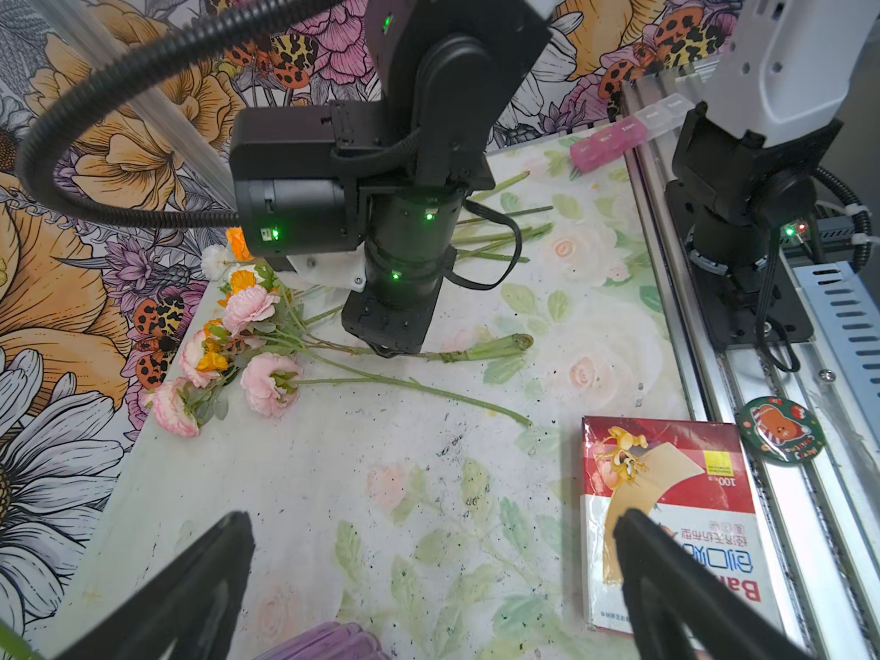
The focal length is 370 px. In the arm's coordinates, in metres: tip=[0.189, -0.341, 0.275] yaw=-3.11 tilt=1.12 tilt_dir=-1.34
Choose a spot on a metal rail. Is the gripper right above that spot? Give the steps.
Metal rail: pixel (826, 520)
Spot straight below the gripper: (557, 580)
Gap right in the picture ≈ 0.188 m
Gap up in the picture ≈ 0.029 m
Picture right, in the arm's axes = (cos(yaw), sin(yaw)) = (cos(-3.11), sin(-3.11)) = (-1.000, -0.032)
Picture up, in the arm's axes = (-sin(yaw), cos(yaw)) = (0.032, -1.000)
Move = gap right * picture right + gap up * picture up = 0.188 * (-1.000, -0.032) + 0.029 * (0.032, -1.000) = (-0.187, -0.035) m
Target = tip + move = (0.189, -0.341) + (-0.187, -0.035) = (0.002, -0.376) m
Distance to move = sqrt((-0.187)^2 + (-0.035)^2) = 0.190 m
Lined up (within 0.02 m)? 0.190 >= 0.02, so no
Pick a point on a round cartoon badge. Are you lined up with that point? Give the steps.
Round cartoon badge: pixel (779, 429)
Spot straight below the gripper: (557, 580)
Gap right in the picture ≈ 0.184 m
Gap up in the picture ≈ 0.086 m
Picture right, in the arm's axes = (cos(yaw), sin(yaw)) = (cos(-3.11), sin(-3.11)) = (-1.000, -0.032)
Picture up, in the arm's axes = (-sin(yaw), cos(yaw)) = (0.032, -1.000)
Move = gap right * picture right + gap up * picture up = 0.184 * (-1.000, -0.032) + 0.086 * (0.032, -1.000) = (-0.181, -0.092) m
Target = tip + move = (0.189, -0.341) + (-0.181, -0.092) = (0.008, -0.433) m
Distance to move = sqrt((-0.181)^2 + (-0.092)^2) = 0.203 m
Lined up (within 0.02 m)? 0.203 >= 0.02, so no
